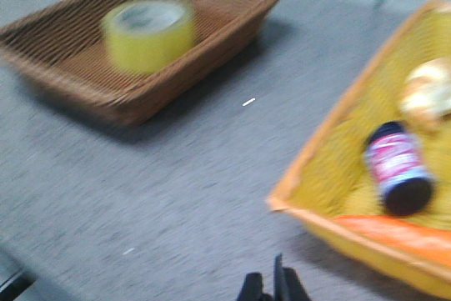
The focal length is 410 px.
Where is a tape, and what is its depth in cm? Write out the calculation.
Position in the image: (147, 33)
Edge pixels: (104, 40), (193, 33)
Size in the image = sqrt((193 - 104)^2 + (40 - 33)^2) = 89 px
Physical size: about 11.3 cm
Distance = focal length * physical size / size in the image = 410 * 11.3 / 89 = 52.1 cm
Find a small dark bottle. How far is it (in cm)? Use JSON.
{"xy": [404, 183], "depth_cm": 34.0}
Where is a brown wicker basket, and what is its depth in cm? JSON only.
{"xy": [54, 46], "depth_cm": 55.4}
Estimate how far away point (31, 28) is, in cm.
52.7
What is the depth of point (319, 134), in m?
0.368
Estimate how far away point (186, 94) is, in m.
0.529
